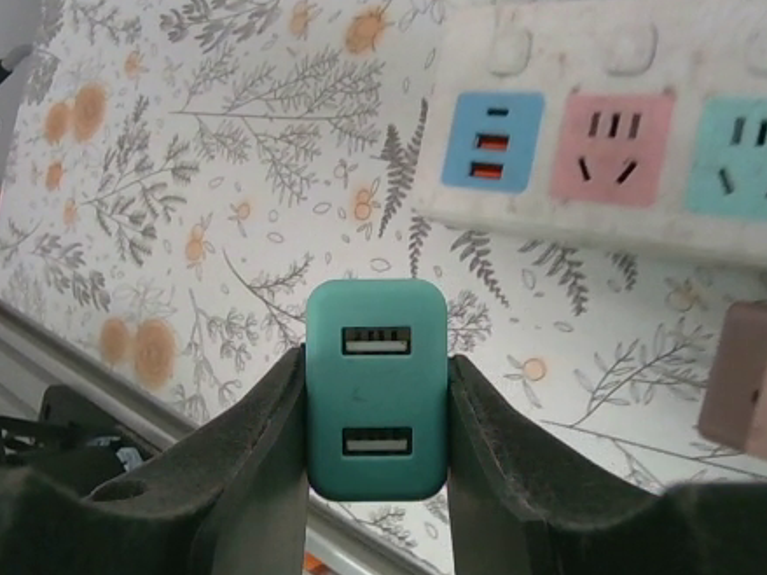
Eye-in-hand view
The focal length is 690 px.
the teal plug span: 4.0cm.
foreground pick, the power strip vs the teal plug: The teal plug.
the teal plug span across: 2.5cm.
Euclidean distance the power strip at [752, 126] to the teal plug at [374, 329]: 13.2cm.
